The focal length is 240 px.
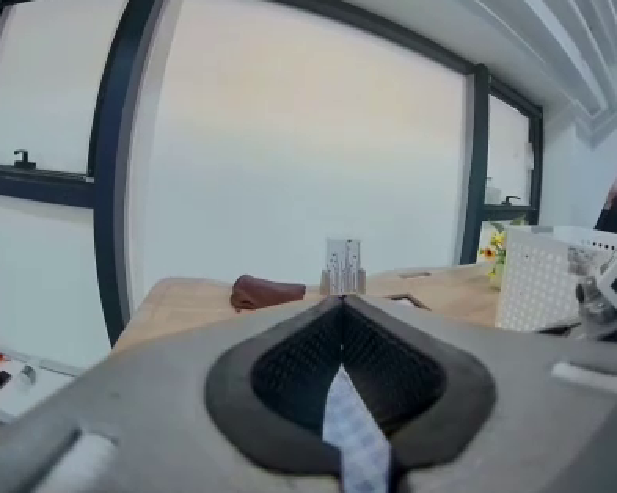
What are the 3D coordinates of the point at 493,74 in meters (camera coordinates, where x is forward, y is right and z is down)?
(0.895, 1.108, -0.984)

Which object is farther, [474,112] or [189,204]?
[474,112]

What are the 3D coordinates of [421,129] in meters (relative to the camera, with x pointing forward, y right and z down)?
(0.965, 0.550, -0.557)

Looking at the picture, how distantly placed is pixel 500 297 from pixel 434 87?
110.8 centimetres

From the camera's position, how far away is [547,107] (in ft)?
3.441

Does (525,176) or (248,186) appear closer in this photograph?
(248,186)

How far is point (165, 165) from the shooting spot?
0.740 metres

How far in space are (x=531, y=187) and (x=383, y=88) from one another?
149.0cm

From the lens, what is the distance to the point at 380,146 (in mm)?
933

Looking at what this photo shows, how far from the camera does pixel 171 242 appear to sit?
2.700ft

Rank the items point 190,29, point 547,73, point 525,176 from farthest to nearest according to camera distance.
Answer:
point 525,176 > point 547,73 > point 190,29

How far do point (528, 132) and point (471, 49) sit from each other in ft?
3.212

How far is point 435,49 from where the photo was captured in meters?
0.785

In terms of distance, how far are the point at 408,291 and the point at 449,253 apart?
2.813 ft

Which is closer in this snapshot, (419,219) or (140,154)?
(140,154)

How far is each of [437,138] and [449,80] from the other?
0.374 metres

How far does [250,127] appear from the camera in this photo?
2.546 feet

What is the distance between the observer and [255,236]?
899mm

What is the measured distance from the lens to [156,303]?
445 millimetres

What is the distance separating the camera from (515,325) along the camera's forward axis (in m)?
0.331

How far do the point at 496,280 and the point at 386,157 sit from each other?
67.1 cm

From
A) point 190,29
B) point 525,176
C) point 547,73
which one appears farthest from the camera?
point 525,176

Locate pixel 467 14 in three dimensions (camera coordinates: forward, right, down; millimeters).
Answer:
(520, 630, -911)
